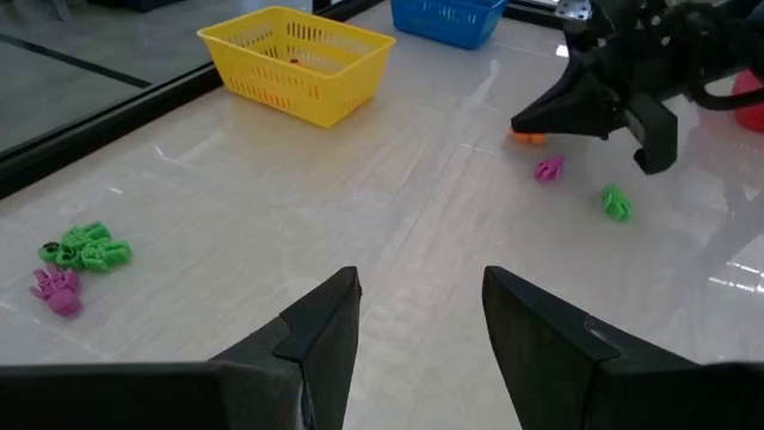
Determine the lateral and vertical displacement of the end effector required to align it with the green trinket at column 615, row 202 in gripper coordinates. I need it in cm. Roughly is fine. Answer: 18 centimetres right / 4 centimetres down
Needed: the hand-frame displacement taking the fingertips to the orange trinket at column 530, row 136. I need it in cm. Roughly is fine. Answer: 13 centimetres right / 0 centimetres up / 29 centimetres forward
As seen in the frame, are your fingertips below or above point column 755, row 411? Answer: above
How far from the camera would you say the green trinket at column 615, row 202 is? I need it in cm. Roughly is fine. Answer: 31 centimetres
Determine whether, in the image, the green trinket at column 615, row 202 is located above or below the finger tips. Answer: above
